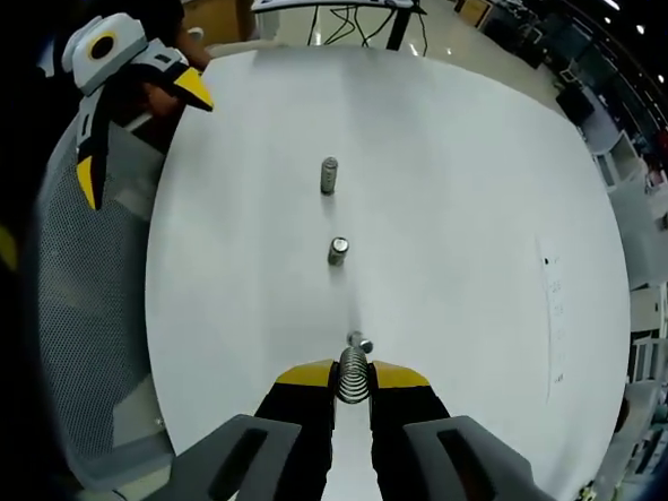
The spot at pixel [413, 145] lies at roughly 30.2 cm from the camera.
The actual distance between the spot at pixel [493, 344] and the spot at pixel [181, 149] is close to 50.4 cm.
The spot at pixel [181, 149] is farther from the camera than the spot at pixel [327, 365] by 17.3 cm.
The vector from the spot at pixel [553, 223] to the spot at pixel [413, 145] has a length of 30.5 cm.
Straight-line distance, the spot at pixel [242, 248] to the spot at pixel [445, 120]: 36.5 cm.
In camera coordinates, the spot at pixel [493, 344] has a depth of 23.7 cm.
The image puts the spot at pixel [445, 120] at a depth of 32.6 cm.
